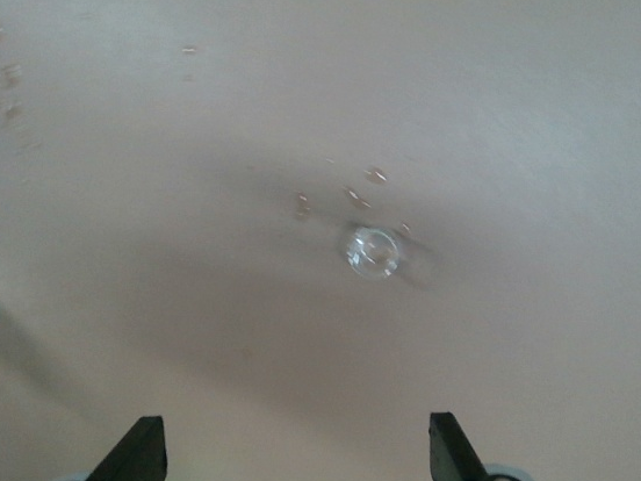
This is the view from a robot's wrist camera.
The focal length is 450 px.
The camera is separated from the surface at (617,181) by 17 in.
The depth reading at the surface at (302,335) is 22 in.
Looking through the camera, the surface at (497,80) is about 18 in away.
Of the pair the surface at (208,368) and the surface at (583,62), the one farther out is the surface at (208,368).
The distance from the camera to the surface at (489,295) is 19 in.
